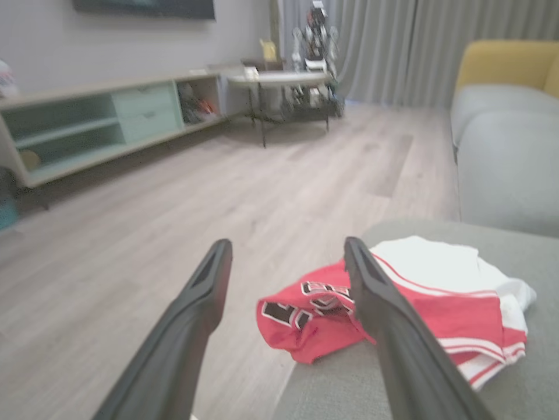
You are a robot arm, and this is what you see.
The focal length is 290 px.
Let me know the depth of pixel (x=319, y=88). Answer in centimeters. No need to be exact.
About 265 cm.
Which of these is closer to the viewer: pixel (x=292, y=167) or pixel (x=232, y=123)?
Pixel (x=292, y=167).
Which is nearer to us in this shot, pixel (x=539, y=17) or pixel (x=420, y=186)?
Pixel (x=420, y=186).
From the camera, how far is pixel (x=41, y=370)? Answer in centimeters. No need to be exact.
About 70 cm.
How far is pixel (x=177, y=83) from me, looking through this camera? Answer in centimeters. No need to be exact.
About 223 cm.
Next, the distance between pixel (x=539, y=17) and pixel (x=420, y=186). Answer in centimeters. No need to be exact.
About 250 cm.
